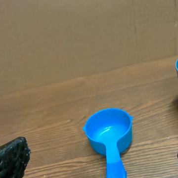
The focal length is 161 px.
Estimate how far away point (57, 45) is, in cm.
56.1
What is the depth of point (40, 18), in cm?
51.5
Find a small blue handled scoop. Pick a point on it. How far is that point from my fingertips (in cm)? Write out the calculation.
Where the fingertips would meet: at (105, 146), depth ≈ 9.5 cm
Small blue handled scoop: at (109, 133), depth ≈ 32.8 cm
Forward = object depth - fingertip depth = 32.8 - 9.5 = 23.3 cm
Right of the fingertips ≈ 0.6 cm
Down from the fingertips ≈ 5.6 cm
Total distance = √(forward² + right² + down²) = √(23.3² + 0.6² + 5.6²) = 24.0 cm
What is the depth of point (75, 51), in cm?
57.7
